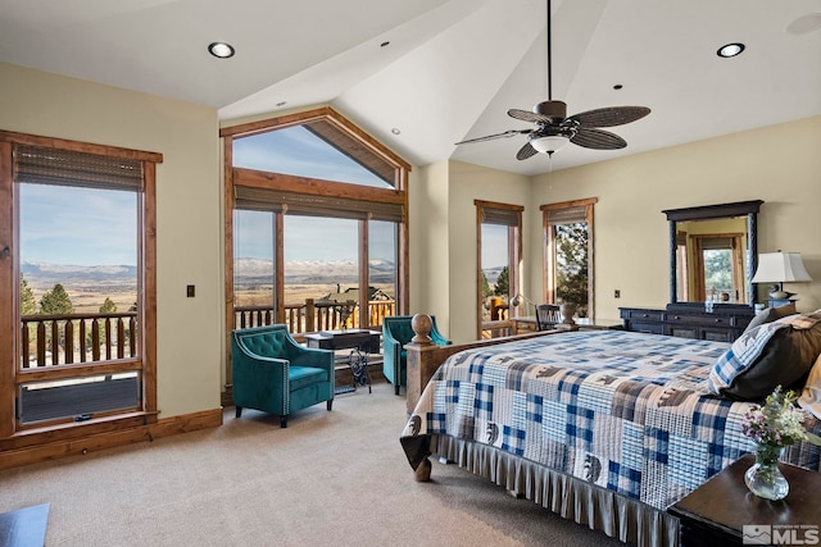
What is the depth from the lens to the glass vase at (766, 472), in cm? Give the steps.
Edge pixels: (767, 445), (767, 499)
Actual span across the line of sight ≈ 15.8 cm
Span in the image = 499 - 445 = 54 px
Focal length ≈ 450 px
Distance from the camera = focal length · actual span / span in the image = 450 · 15.8 / 54 = 131.7 cm
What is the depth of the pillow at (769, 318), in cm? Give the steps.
Edge pixels: (744, 330), (796, 310)
Actual span across the line of sight ≈ 33.9 cm
Span in the image = √((796 - 744)² + (330 - 310)²) = 56 px
Distance from the camera = focal length · actual span / span in the image = 450 · 33.9 / 56 = 272.4 cm
